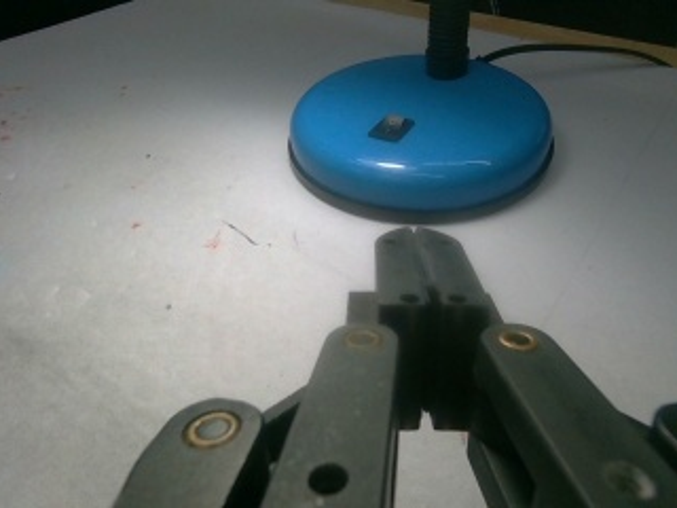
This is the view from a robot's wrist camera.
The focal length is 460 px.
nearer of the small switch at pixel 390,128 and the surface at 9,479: the surface at 9,479
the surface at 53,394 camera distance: 6.4 inches
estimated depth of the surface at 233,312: 7.2 inches
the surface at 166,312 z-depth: 7.3 inches
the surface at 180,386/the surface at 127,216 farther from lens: the surface at 127,216
